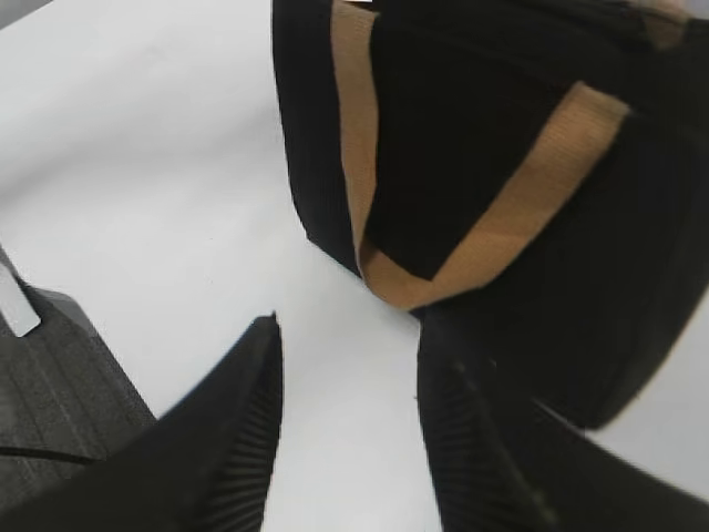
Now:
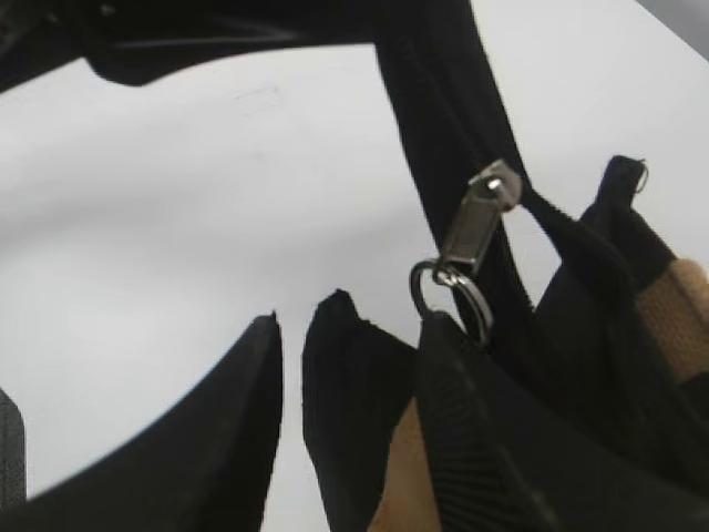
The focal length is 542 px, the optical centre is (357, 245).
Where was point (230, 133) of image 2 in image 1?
[179, 89]
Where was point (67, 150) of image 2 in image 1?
[48, 138]
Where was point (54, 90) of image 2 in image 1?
[16, 106]
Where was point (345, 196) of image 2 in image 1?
hidden
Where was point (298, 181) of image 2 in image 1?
[243, 100]
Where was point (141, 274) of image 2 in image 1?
[150, 187]
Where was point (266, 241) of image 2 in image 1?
[236, 139]
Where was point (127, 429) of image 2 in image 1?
[185, 267]
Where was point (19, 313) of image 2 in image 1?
[64, 240]
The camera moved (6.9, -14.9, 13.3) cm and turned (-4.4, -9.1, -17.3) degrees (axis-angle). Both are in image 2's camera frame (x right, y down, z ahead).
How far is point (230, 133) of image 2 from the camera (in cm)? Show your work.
Same point in image 1: (179, 89)
Lens distortion: small
Without the rotation = (179, 89) rotated by (4.4, 9.1, 17.3) degrees = (325, 16)
Disparity in y = 16 - 133 = -117 px
Pixels from centre = 16 - 245 = -229 px
Depth = (focal length * move down - pixels from centre * move ahead) / disparity = (542 * (-14.9) - (-229) * 13.3) / (-117) = (-8075.8 - (-3045.7)) / (-117) = -5030.1 / (-117) = 43.0 cm
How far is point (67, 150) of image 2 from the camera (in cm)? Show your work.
Same point in image 1: (48, 138)
Lens distortion: small
Without the rotation = (48, 138) rotated by (4.4, 9.1, 17.3) degrees = (195, 32)
Disparity in x = 195 - 67 = 128 px
Pixels from centre = 195 - 357 = -162 px
Depth = (focal length * move right - pixels from centre * move ahead) / disparity = (542 * 6.9 - (-162) * 13.3) / 128 = (3739.8 - (-2154.6)) / 128 = 5894.4 / 128 = 46.0 cm
